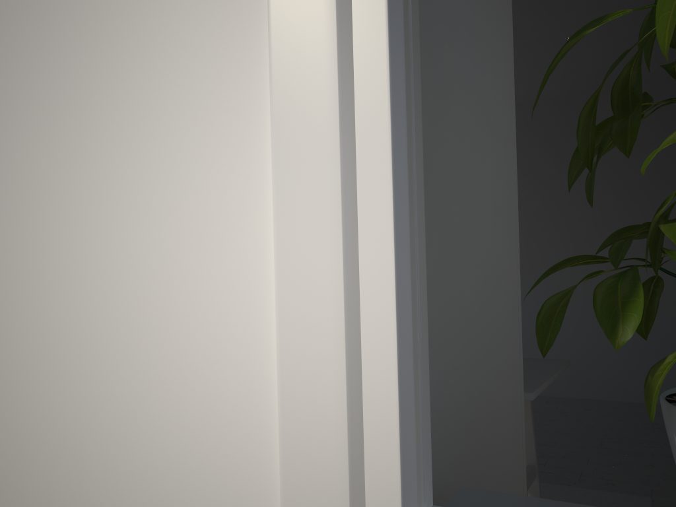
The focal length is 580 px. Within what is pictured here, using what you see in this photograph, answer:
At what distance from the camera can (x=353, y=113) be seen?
283 millimetres

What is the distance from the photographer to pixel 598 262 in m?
0.43

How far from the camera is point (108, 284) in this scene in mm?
373

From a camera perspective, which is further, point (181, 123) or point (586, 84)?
point (586, 84)

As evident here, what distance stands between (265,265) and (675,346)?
199 inches

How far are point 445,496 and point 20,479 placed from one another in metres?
0.39

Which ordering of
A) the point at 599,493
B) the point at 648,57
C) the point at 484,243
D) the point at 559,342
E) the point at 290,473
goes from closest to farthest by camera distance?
the point at 290,473 → the point at 648,57 → the point at 484,243 → the point at 599,493 → the point at 559,342

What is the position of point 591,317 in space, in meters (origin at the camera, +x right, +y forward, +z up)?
(2.11, 4.87, -0.34)

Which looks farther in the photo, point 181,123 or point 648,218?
point 648,218

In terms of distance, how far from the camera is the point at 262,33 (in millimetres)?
313

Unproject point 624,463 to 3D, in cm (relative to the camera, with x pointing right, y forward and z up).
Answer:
(157, 320, -102)

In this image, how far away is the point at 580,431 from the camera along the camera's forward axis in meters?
3.87

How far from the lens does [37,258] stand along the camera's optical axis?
408mm

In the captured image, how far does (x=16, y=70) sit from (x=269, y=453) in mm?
328

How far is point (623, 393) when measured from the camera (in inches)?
187

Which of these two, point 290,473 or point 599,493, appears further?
point 599,493

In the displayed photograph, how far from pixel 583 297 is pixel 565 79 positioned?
1.77 metres

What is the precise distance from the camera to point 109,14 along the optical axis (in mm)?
372

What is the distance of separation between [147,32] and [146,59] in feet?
0.05

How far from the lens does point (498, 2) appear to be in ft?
2.84

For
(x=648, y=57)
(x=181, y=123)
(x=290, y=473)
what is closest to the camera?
(x=290, y=473)

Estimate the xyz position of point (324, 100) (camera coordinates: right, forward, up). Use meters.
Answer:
(-0.01, 0.29, 0.09)

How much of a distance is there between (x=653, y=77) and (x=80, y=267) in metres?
5.21
